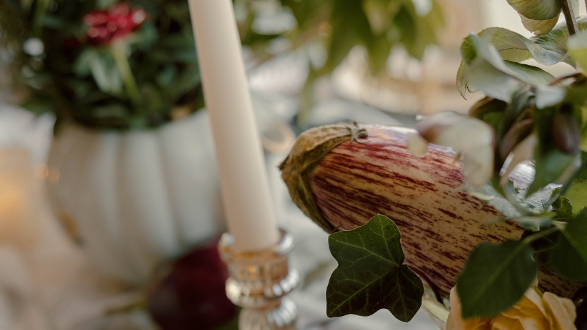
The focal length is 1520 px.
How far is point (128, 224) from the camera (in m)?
1.040
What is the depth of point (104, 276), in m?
1.106
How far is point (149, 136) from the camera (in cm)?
102.5
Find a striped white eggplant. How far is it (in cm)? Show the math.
Location: (397, 193)
Opposite edges: (294, 145), (573, 285)
Span in the image = sqrt((573 - 294)^2 + (285 - 145)^2) = 312 px
Physical span ≈ 15.5 cm
Depth = focal length * physical span / span in the image = 1520 * 15.5 / 312 = 75.5 cm
